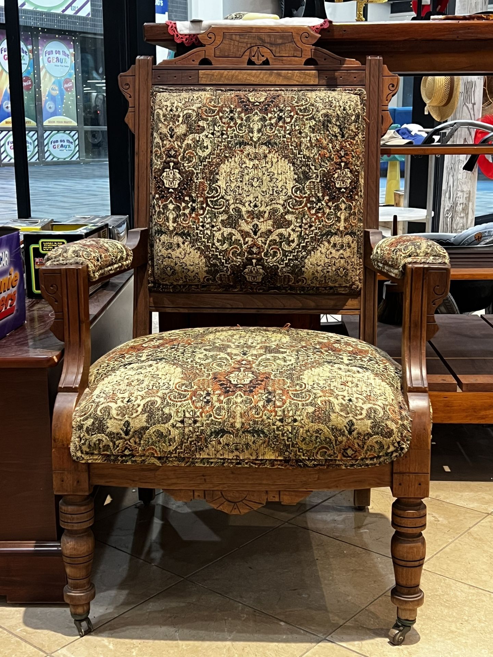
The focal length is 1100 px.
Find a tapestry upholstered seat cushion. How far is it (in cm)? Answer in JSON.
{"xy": [242, 401], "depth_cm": 213.3}
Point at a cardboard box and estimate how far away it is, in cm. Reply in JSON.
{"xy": [50, 243], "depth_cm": 269.3}
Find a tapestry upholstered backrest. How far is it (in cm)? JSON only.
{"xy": [256, 165], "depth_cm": 260.8}
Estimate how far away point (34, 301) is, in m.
2.75
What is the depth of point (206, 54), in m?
2.71
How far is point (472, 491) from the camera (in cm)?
293.4
